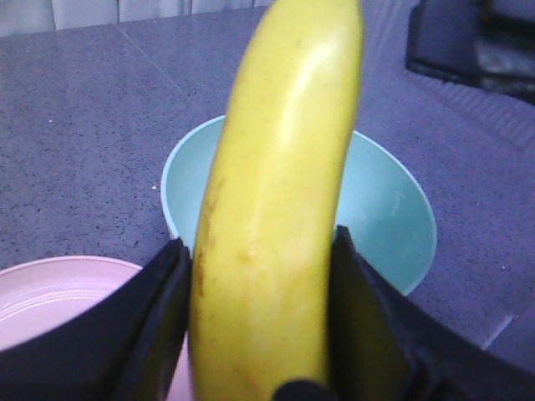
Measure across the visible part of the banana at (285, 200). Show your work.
True span ~ 3.6 cm
Edge pixels: (205, 192), (336, 206)
Span in the image = sqrt((336 - 205)**2 + (206 - 192)**2) = 132 px
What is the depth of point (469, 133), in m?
0.59
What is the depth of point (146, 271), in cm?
9.9
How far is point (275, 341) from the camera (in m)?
0.10
